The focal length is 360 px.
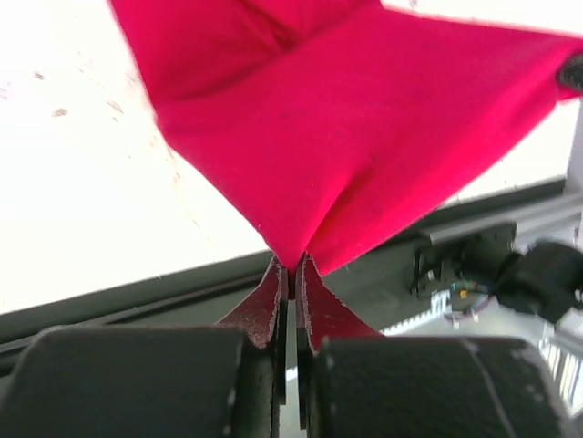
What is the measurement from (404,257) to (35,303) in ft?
1.250

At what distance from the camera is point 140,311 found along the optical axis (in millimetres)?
311

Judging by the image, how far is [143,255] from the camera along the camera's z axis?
0.300 metres

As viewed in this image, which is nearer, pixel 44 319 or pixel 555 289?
pixel 44 319

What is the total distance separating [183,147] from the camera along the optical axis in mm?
255

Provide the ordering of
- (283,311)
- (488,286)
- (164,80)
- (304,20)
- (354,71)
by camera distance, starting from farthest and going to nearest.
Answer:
(488,286) → (304,20) → (164,80) → (354,71) → (283,311)

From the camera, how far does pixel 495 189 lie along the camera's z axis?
50.5 cm

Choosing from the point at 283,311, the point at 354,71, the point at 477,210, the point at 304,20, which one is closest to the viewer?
the point at 283,311

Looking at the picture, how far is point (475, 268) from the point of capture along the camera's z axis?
0.462m

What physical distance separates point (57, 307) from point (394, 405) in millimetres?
321

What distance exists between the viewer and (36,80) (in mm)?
237

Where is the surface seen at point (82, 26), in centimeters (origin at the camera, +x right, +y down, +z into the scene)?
(-14.6, -13.2, 24.1)

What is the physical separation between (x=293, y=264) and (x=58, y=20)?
9.45 inches

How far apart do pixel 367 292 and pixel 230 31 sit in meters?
0.313

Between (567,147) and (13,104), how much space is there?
70.7cm

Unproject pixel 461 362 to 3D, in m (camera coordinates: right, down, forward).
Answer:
(0.015, 0.013, 0.032)

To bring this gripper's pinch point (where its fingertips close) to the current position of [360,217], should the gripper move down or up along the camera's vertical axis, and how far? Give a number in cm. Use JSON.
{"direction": "up", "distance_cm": 2.0}

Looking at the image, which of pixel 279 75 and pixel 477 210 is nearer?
pixel 279 75

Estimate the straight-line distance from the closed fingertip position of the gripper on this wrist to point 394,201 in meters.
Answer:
0.060

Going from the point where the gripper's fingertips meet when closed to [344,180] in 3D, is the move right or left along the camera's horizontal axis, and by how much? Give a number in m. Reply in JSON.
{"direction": "right", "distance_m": 0.024}

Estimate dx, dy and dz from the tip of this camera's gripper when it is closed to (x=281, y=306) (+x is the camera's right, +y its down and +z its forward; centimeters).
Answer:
(-0.2, 0.4, -5.6)

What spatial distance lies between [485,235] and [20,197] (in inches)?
20.91

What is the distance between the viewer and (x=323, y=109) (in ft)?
0.732

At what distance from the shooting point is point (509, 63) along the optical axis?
0.189 metres

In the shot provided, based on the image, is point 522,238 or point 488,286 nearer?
point 488,286

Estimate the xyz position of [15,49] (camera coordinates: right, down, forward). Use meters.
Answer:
(-0.181, -0.110, 0.228)

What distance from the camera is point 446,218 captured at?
1.561 ft
